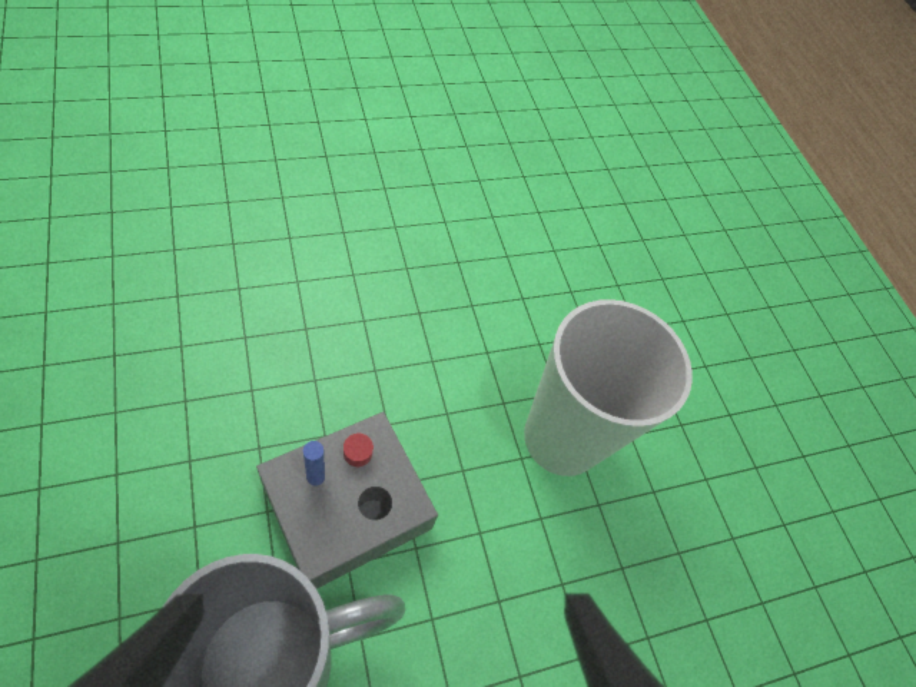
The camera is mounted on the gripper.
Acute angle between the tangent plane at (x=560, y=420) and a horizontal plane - 84 degrees
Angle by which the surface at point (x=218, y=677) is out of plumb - 90 degrees
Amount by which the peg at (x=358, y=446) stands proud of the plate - 1.0cm
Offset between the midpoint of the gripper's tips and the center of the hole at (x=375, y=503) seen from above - 8.3cm
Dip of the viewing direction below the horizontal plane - 58 degrees
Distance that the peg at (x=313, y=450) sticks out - 4.1cm
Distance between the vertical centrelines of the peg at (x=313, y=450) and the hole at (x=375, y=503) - 3.6cm
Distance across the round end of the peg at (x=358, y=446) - 1.7cm
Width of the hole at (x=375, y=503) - 1.9cm
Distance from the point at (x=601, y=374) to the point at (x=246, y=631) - 24.9cm
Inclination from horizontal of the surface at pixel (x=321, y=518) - 0 degrees
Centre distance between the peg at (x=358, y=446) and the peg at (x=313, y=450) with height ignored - 2.7cm
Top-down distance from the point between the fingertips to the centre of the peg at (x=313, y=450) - 10.2cm
